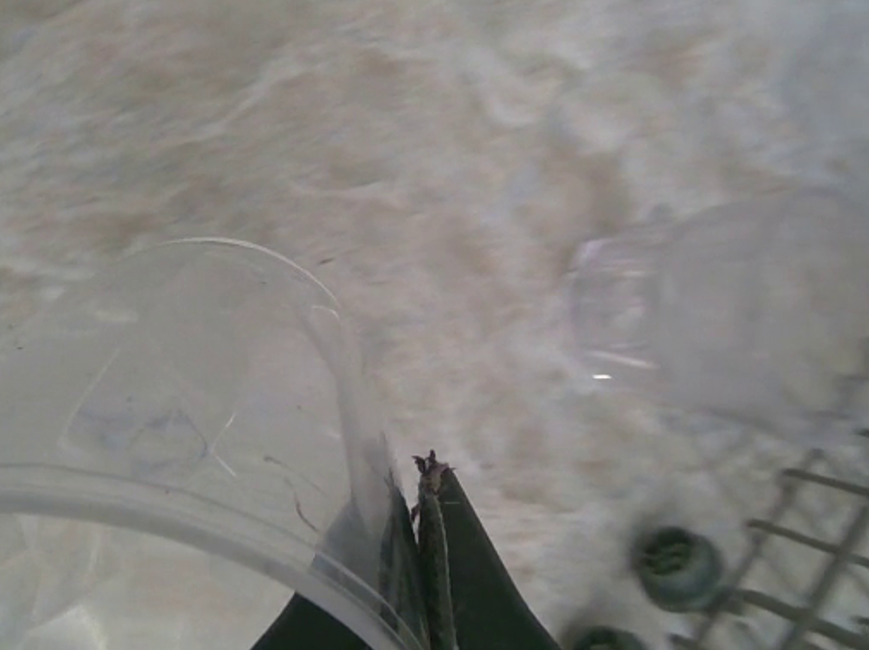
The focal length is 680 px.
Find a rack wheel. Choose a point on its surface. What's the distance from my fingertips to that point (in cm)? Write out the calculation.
Where the fingertips would meet: at (404, 503), depth ≈ 9.6 cm
Rack wheel: at (678, 564), depth ≈ 27.1 cm
Ahead = object depth - fingertip depth = 27.1 - 9.6 = 17.5 cm
Right of the fingertips ≈ 11.4 cm
Down from the fingertips ≈ 8.6 cm
Straight-line distance = √(ahead² + right² + down²) = √(17.5² + 11.4² + 8.6²) = 22.6 cm
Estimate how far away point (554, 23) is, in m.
0.28
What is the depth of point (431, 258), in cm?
24.8
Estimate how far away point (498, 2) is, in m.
0.27
